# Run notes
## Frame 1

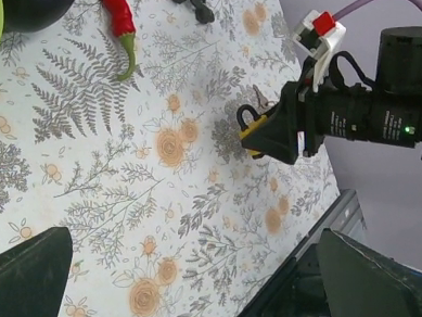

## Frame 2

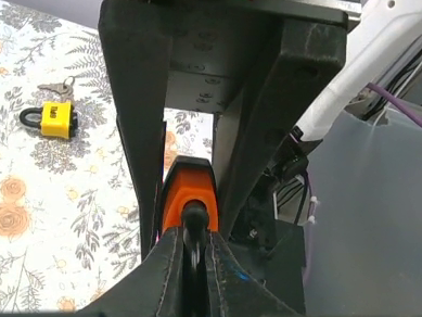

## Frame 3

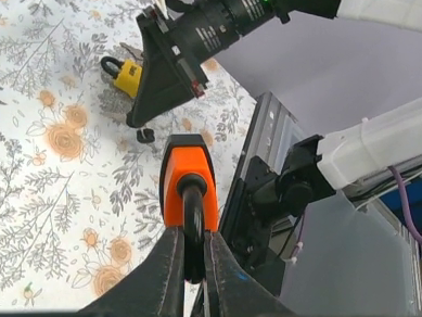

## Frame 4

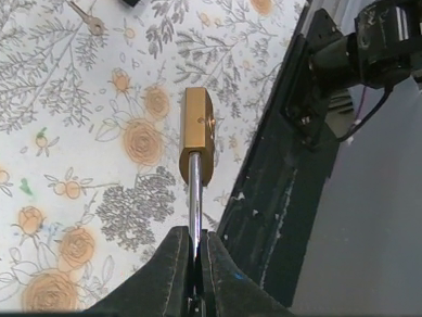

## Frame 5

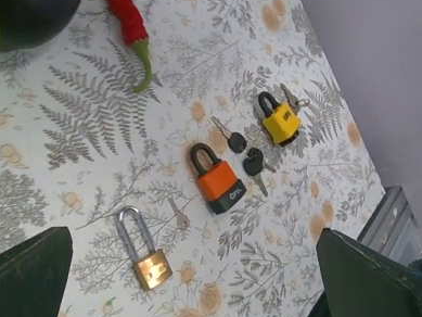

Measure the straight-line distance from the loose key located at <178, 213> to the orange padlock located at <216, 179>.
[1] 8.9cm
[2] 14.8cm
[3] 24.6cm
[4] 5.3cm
[4]
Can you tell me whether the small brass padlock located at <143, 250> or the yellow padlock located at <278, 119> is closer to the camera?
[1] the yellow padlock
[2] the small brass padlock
[2]
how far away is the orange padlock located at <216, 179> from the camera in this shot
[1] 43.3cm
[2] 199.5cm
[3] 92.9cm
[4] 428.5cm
[1]
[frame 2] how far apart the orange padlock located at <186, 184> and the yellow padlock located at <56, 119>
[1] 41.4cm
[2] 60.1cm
[1]
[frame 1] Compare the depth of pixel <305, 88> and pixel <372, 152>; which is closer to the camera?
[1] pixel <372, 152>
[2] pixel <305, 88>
[2]
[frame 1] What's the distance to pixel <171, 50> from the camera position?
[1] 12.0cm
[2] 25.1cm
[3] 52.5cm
[3]
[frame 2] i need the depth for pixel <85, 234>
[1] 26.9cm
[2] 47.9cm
[2]
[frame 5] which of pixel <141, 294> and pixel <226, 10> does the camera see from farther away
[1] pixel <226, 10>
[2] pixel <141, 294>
[1]
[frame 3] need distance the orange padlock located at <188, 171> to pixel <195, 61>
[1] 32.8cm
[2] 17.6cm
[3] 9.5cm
[1]
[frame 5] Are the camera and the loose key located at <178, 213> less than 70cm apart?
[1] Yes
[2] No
[1]
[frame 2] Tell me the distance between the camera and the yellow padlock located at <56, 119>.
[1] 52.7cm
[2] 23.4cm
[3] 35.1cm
[1]
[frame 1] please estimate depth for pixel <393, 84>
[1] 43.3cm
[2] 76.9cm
[1]
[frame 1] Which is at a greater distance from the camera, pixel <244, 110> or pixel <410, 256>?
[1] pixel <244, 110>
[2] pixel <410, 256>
[2]
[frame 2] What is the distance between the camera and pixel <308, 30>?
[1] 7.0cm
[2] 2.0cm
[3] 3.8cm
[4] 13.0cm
[4]
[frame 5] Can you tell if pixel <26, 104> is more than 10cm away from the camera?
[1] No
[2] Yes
[2]
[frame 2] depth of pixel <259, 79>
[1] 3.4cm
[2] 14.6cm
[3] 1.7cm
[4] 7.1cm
[2]
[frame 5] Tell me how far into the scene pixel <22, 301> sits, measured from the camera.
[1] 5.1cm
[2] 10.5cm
[2]
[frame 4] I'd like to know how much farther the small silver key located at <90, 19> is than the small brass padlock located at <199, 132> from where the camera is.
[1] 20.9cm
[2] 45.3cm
[1]
